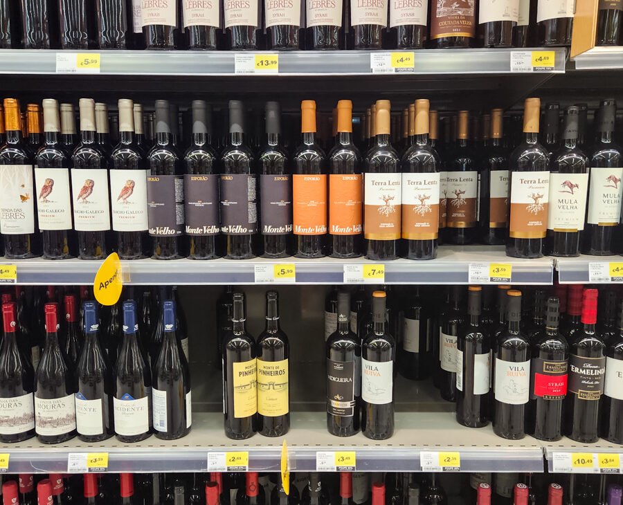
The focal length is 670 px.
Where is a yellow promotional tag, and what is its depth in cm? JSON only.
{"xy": [109, 281], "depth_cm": 123.2}
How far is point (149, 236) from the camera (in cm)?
132.2
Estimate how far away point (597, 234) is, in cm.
131.2
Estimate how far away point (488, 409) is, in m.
1.358
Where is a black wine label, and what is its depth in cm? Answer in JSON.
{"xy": [201, 204], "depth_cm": 127.5}
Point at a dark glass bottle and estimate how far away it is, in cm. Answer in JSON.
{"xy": [91, 188], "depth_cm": 127.5}
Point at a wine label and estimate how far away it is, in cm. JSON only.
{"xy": [529, 204], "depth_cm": 126.9}
